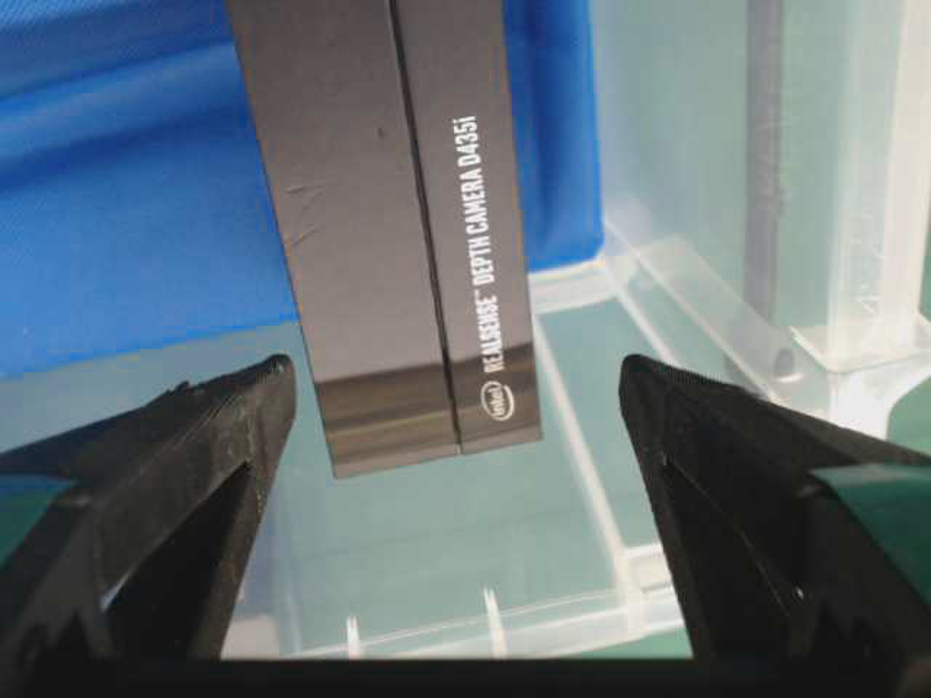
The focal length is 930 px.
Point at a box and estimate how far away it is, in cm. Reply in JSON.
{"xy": [394, 218], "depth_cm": 19.9}
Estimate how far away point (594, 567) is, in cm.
21.5
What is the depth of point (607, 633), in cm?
20.5
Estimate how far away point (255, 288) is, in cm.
29.9
